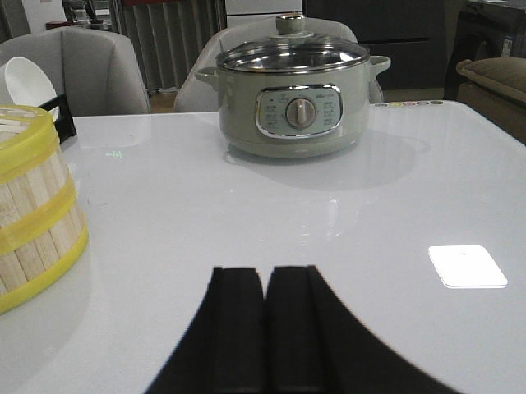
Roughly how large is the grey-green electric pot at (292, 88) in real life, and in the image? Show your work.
Physical span ≈ 25.2 cm
Edges: (217, 56), (364, 128)
Span in pixels = √((364 − 217)² + (128 − 56)²) = 164 px
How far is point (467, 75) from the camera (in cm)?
149.8
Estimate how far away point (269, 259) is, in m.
0.399
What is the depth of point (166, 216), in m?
0.491
